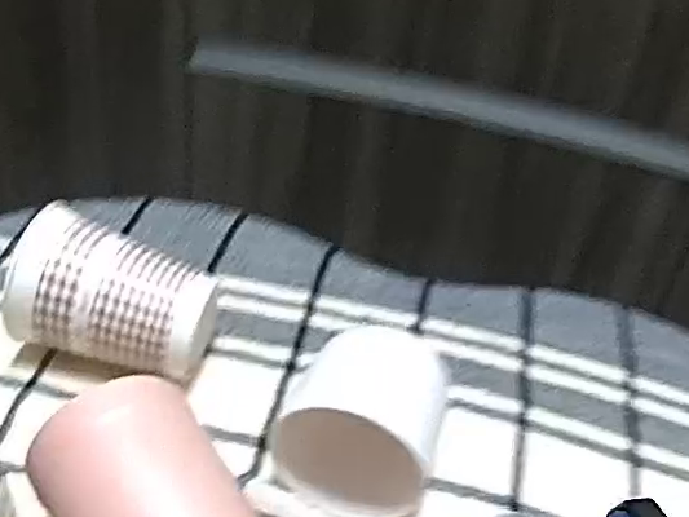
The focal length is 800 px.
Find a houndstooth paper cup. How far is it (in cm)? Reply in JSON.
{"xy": [88, 291], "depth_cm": 36.5}
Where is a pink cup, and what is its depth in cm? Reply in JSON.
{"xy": [138, 495], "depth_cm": 26.6}
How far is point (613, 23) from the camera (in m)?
0.71
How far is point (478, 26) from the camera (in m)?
0.75
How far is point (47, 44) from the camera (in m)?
0.90
